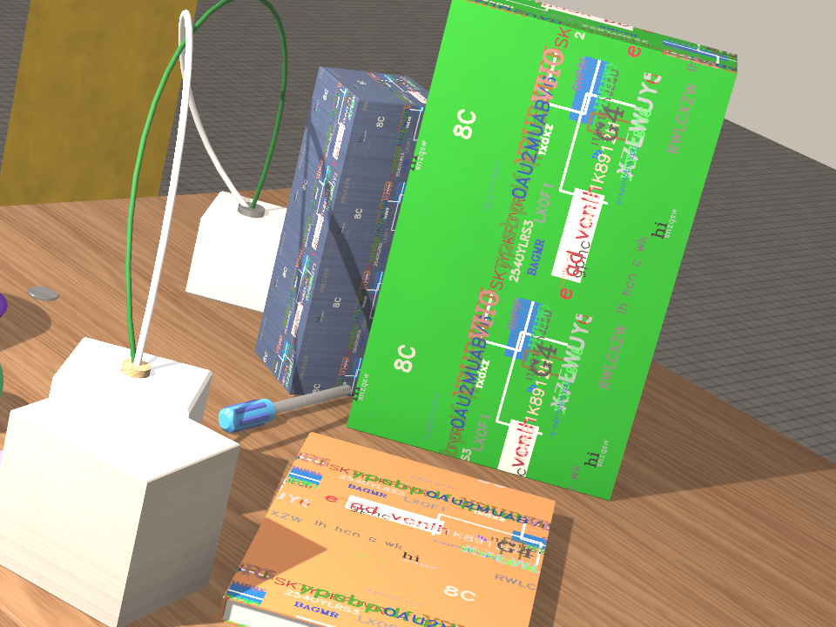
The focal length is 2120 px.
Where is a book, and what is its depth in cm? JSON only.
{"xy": [388, 547], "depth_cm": 126.9}
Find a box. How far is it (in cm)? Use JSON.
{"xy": [540, 239], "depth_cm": 139.2}
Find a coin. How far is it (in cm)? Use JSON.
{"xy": [43, 293], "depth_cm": 154.3}
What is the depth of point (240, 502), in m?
1.312
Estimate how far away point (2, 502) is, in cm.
116.2
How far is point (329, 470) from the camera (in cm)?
134.8
